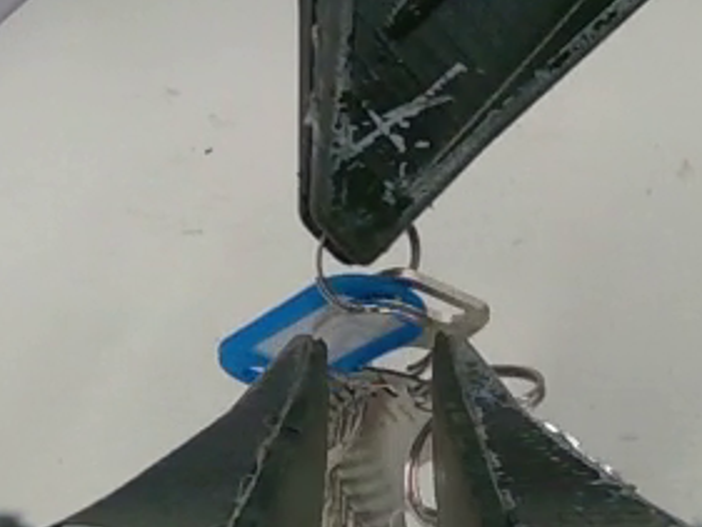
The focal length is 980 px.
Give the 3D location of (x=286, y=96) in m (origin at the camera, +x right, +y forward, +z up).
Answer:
(-0.040, 0.616, 0.105)

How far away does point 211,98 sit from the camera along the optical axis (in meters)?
0.629

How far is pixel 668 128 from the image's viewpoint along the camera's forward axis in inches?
20.64

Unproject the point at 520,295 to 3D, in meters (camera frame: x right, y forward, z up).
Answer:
(0.079, 0.455, -0.015)

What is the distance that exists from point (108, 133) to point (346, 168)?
19.61 inches

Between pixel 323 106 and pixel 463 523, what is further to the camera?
pixel 323 106

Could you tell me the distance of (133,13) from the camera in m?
0.738

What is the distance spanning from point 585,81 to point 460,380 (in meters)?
0.480

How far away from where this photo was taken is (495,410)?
109 mm

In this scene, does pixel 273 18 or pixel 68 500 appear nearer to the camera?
pixel 68 500

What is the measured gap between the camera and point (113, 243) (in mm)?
539

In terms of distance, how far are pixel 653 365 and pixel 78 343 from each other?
0.272m

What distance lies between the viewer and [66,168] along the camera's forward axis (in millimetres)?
601

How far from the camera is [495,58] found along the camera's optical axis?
0.157 meters

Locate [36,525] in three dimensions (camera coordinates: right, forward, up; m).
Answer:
(-0.130, 0.411, -0.108)

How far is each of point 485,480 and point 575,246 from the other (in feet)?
1.294

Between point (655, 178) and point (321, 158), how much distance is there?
0.383 meters

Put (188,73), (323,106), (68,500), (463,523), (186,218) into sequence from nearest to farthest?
(463,523)
(323,106)
(68,500)
(186,218)
(188,73)

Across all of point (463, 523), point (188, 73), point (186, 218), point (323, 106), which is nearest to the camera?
point (463, 523)

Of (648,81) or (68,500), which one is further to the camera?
(648,81)

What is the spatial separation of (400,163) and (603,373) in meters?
0.284

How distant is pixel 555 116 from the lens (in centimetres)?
55.0

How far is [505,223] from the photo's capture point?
0.493 m
